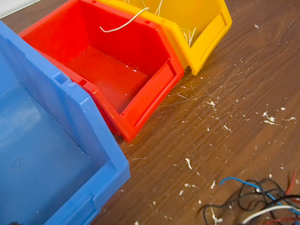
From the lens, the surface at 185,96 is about 305 mm away.
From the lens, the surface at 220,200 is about 233 mm away.
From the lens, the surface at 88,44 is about 354 mm away.
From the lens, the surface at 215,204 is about 230 mm away.
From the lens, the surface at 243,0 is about 442 mm away.
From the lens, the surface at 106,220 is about 216 mm away.
